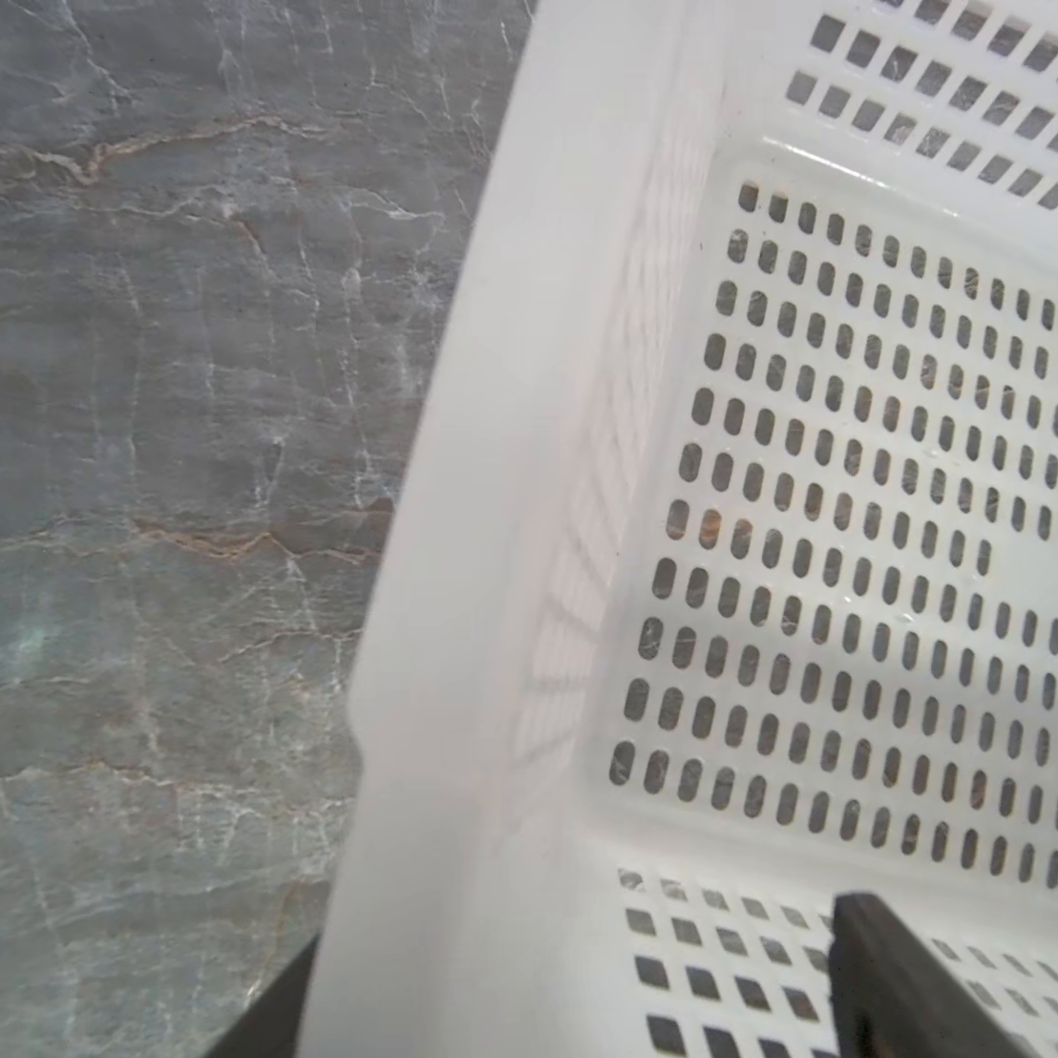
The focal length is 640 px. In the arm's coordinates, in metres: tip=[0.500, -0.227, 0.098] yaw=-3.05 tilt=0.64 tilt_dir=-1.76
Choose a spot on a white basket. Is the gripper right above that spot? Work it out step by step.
White basket: at (946, 546)
Spot straight below the gripper: (542, 813)
Gap right in the picture ≈ 0.112 m
Gap up in the picture ≈ 0.066 m
Picture right, in the arm's axes = (cos(yaw), sin(yaw)) = (cos(-3.05), sin(-3.05)) = (-0.996, -0.091)
Picture up, in the arm's axes = (-sin(yaw), cos(yaw)) = (0.091, -0.996)
Move = gap right · picture right + gap up · picture up = 0.112 · (-0.996, -0.091) + 0.066 · (0.091, -0.996) = (-0.106, -0.076) m
Goal = tip + move = (0.500, -0.227) + (-0.106, -0.076) = (0.394, -0.303) m
Length of the move = √((-0.106)² + (-0.076)²) = 0.130 m
Lined up (within 0.02 m)? 0.130 ≥ 0.02, so no
